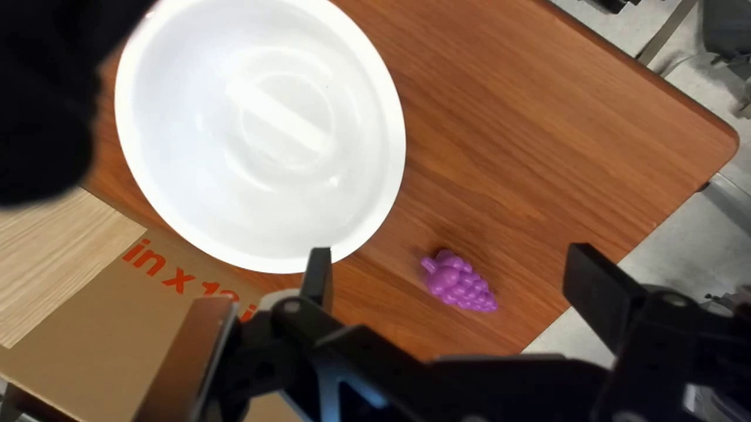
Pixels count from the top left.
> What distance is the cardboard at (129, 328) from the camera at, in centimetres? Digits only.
36.6
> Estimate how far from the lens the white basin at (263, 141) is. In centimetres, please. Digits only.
36.9
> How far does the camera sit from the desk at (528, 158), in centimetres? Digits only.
33.9
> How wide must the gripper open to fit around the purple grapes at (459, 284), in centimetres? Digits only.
3.9
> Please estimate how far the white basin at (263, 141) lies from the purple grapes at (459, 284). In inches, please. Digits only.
8.1
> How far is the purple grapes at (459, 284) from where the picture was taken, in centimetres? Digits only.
36.5
